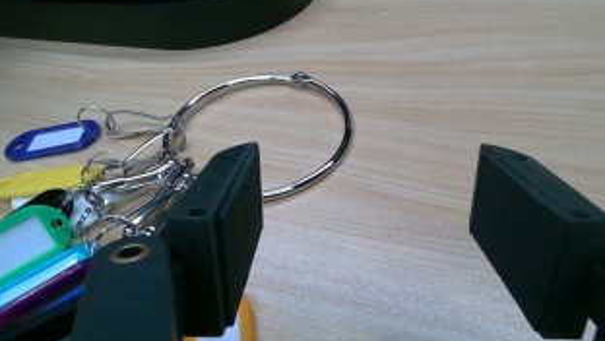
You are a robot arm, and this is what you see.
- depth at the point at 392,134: 18.5 cm
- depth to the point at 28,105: 24.9 cm
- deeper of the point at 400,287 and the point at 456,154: The point at 456,154
